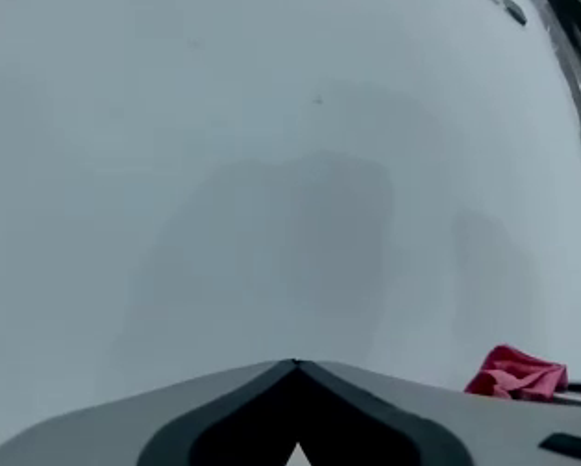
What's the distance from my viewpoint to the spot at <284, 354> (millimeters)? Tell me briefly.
It's 229 millimeters away.

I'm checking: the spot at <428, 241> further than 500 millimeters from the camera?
No.

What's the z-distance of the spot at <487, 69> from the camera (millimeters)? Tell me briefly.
Its depth is about 394 millimeters.

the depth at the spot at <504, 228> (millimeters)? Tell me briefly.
I'd estimate 319 millimeters.

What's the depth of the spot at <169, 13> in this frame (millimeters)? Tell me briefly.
Close to 268 millimeters.

